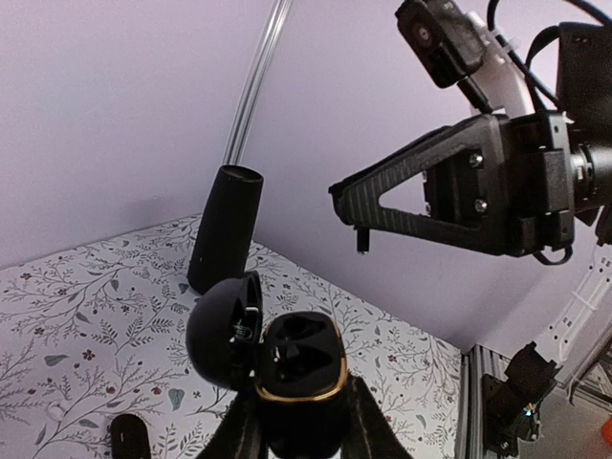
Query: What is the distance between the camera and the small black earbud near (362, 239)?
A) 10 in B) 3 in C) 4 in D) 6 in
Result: D)
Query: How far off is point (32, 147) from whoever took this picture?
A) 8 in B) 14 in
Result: B)
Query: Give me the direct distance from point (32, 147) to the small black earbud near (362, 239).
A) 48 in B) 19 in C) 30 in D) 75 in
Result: B)
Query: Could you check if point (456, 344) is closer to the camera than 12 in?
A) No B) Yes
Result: A)
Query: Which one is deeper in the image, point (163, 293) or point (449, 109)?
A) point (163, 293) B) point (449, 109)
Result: B)
